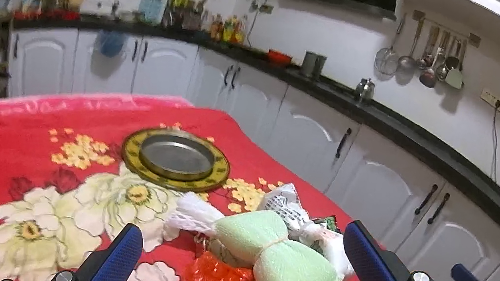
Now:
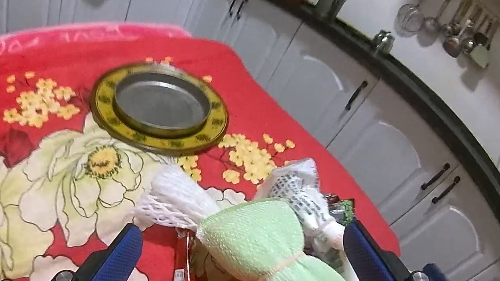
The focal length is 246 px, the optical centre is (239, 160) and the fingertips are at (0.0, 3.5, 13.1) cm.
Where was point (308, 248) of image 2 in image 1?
[294, 239]
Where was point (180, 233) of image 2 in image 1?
[198, 238]
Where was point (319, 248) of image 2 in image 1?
[303, 242]
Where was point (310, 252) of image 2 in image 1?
[293, 240]
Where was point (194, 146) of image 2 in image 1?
[204, 186]
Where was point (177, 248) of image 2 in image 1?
[196, 250]
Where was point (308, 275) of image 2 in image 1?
[291, 250]
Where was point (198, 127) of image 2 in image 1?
[206, 174]
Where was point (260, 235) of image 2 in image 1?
[255, 227]
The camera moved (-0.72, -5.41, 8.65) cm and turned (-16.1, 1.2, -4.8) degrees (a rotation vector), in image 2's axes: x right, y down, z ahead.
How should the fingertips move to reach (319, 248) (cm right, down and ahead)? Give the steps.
In image 1: (303, 242)
Lens distortion: noticeable, but triangulation still works here
Corrected for the turn = (303, 242) rotated by (16.1, -1.2, 4.8) degrees = (290, 174)
Shift in y = 174 - 248 = -74 px
Pixels from centre = 174 - 160 = 14 px
Depth = (focal length * move down - pixels from centre * move ahead) / shift = (246 * (-5.41) - 14 * 8.65) / (-74) = (-1330.86 - 121.1) / (-74) = -1451.96 / (-74) = 19.6 cm
Right of the camera: about 6.9 cm
Down from the camera: about 7.7 cm
Offset = (right, down, depth) - fingertips = (6.9, 7.7, 19.6) - (0.0, 3.5, 13.1) = (6.9, 4.2, 6.5) cm
Between the fingers? no
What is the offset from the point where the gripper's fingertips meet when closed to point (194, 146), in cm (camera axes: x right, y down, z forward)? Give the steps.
In image 1: (204, 186)
Lens distortion: small
Corrected for the turn = (204, 186) rotated by (16.1, -1.2, 4.8) degrees = (199, 113)
Shift in y = 113 - 146 = -33 px
Pixels from centre = 113 - 160 = -47 px
Depth = (focal length * move down - pixels from centre * move ahead) / shift = (246 * (-5.41) - (-47) * 8.65) / (-33) = (-1330.86 - (-406.55)) / (-33) = -924.31 / (-33) = 28.0 cm
Right of the camera = (x - centre x) * depth / focal length = (194 - 239) * 28.0 / 246 = -5.1 cm
Down from the camera = (y - centre y) * depth / focal length = (146 - 160) * 28.0 / 246 = -1.6 cm
Offset = (right, down, depth) - fingertips = (-5.1, -1.6, 28.0) - (0.0, 3.5, 13.1) = (-5.1, -5.1, 14.9) cm
Between the fingers? no
